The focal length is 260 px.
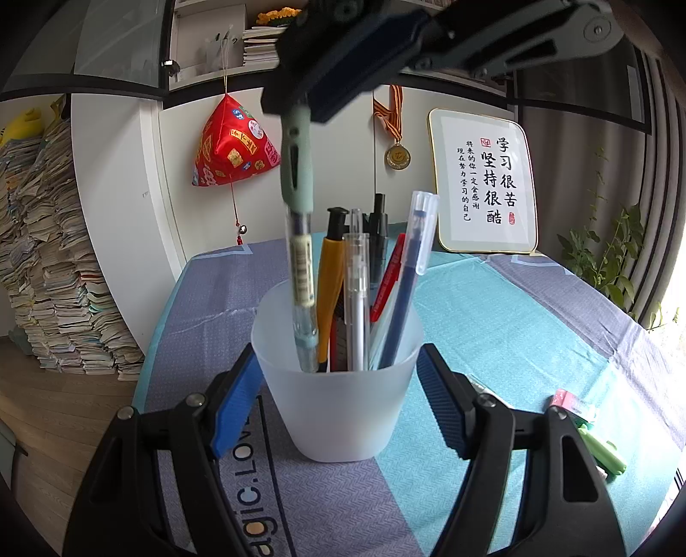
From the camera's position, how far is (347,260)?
0.10 m

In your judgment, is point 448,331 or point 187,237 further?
point 187,237

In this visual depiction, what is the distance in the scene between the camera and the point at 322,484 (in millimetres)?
119

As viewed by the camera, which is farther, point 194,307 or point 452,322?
point 194,307

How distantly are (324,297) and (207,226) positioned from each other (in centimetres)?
59.4

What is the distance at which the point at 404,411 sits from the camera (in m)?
0.16

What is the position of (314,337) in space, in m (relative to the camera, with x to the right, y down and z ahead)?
(-0.013, 0.024, 0.106)

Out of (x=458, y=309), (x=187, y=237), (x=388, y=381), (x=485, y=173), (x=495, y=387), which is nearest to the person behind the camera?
(x=388, y=381)

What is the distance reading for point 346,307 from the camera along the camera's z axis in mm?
109

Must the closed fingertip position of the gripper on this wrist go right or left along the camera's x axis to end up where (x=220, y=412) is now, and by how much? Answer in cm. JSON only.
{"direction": "left", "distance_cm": 3.9}

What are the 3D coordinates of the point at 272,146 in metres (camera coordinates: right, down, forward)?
(-0.157, -0.290, 0.501)

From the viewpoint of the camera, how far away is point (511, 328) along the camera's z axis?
0.744 ft

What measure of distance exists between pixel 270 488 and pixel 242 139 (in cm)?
49.7

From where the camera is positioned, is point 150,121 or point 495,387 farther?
point 150,121

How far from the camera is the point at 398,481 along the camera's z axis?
119mm

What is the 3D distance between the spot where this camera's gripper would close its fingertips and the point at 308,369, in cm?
2.6

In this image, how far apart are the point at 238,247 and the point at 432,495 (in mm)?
423

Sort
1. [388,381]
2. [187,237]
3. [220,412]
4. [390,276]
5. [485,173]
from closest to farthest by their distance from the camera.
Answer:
[220,412] → [388,381] → [390,276] → [485,173] → [187,237]

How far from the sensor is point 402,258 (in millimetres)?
103

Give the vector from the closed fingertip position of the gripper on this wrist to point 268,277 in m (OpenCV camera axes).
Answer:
(-0.098, -0.039, 0.196)

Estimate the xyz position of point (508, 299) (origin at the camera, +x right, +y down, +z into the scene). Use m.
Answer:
(0.195, 0.023, 0.270)

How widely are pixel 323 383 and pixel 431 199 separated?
80 millimetres

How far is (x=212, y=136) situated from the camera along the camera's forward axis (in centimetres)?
37.6

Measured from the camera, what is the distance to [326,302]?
11.0cm

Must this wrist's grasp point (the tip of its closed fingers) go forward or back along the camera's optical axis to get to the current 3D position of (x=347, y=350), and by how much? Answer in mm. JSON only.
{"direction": "back", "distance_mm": 18}

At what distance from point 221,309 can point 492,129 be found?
0.49 meters
